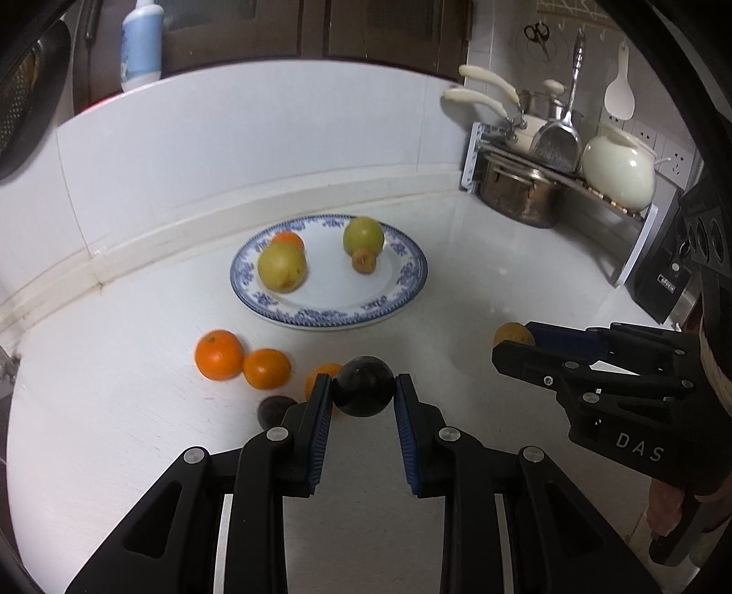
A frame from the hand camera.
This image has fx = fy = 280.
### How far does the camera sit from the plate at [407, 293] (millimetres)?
~267 mm.

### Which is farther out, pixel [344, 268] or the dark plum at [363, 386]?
Pixel [344, 268].

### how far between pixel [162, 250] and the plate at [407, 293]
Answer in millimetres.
~332 mm.

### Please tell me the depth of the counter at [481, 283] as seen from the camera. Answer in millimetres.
~309 mm.

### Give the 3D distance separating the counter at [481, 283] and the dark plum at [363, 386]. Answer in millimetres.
~253 mm.

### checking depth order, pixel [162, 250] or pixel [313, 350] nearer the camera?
Pixel [313, 350].

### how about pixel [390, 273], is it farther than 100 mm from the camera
Yes.

